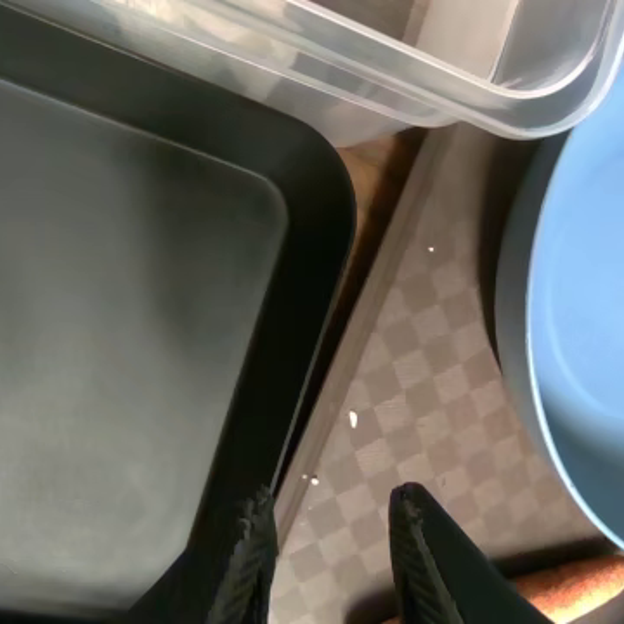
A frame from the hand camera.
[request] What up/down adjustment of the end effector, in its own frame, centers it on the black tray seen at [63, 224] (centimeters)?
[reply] 2.2 up
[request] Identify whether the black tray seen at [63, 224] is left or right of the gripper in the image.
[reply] left
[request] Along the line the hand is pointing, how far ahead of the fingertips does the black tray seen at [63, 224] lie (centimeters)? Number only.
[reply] 9.1
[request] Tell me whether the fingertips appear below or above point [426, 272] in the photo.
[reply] below
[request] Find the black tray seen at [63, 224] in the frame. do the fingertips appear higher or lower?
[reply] lower
